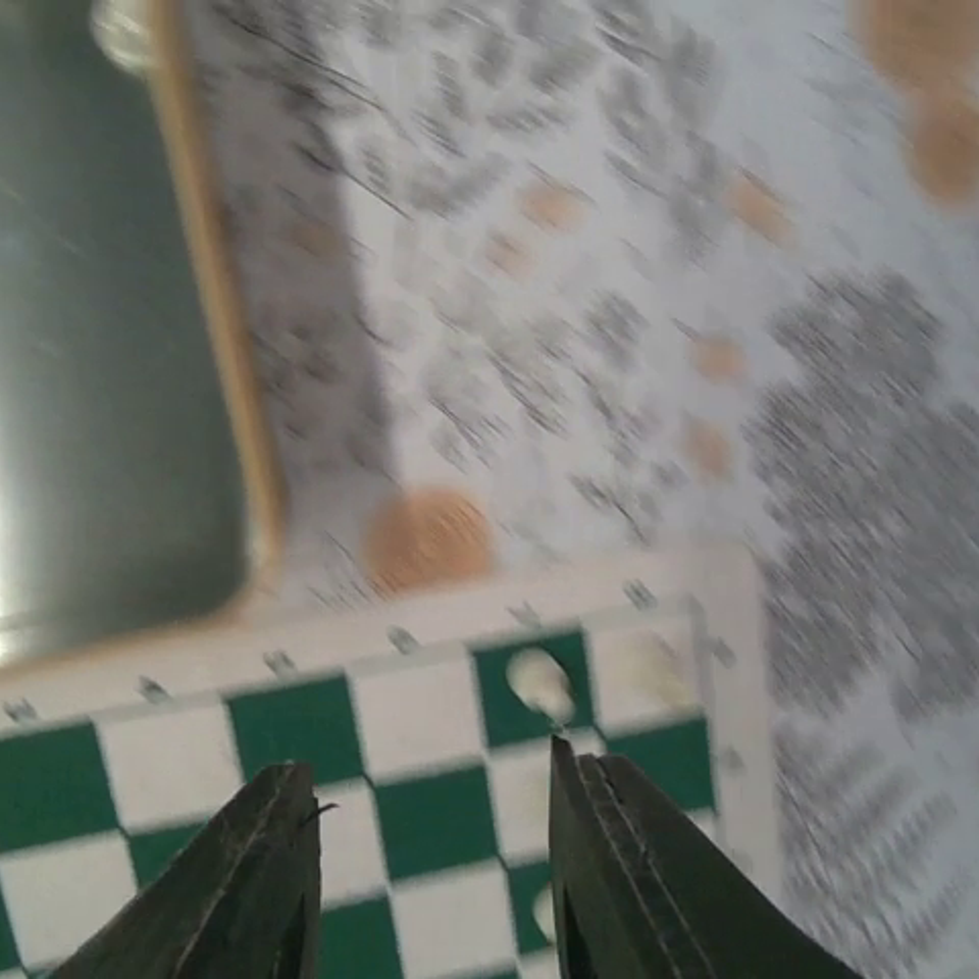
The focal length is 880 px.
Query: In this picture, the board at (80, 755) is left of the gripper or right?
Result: left
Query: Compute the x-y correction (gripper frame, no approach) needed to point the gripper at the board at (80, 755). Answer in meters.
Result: 0.108 to the left / 0.104 down
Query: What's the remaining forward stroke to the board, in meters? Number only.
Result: 0.121
